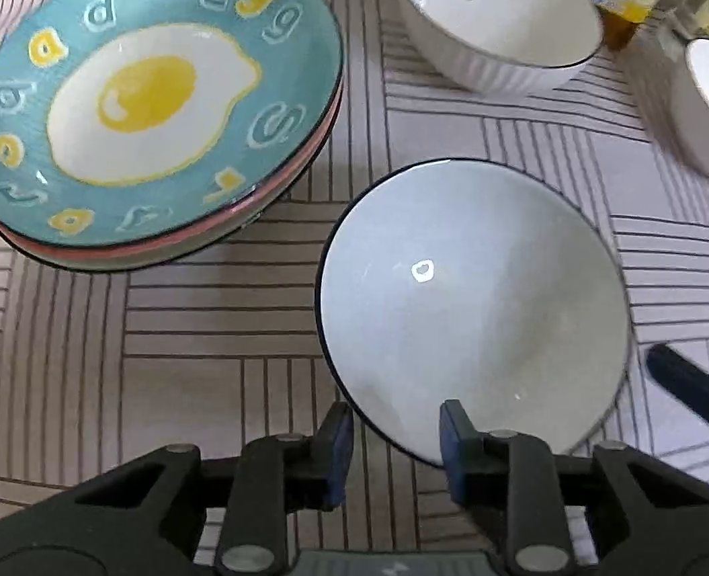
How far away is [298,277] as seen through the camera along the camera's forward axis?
241 mm

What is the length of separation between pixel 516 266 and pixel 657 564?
0.514 feet

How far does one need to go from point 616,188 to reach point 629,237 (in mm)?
36

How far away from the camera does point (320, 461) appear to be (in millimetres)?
95

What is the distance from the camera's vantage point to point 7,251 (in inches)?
9.04

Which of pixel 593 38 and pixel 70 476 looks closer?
pixel 70 476

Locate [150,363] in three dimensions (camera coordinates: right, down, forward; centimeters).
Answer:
(-9.6, 3.4, 21.7)

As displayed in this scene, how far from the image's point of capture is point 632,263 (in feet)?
0.873

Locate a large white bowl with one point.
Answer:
(472, 299)

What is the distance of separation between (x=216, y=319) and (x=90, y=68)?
0.175 m

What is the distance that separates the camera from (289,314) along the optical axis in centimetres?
23.3

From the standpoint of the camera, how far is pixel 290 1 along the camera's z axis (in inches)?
9.52

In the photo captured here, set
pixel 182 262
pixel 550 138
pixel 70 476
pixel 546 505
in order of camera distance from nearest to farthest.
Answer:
pixel 546 505 → pixel 70 476 → pixel 182 262 → pixel 550 138

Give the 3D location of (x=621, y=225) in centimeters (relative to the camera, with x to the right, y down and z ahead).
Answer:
(16.5, -4.1, 27.5)

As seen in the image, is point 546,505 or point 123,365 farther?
point 123,365

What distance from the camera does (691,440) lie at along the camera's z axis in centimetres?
22.5

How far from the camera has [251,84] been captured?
254 mm

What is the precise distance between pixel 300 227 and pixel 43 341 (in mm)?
147
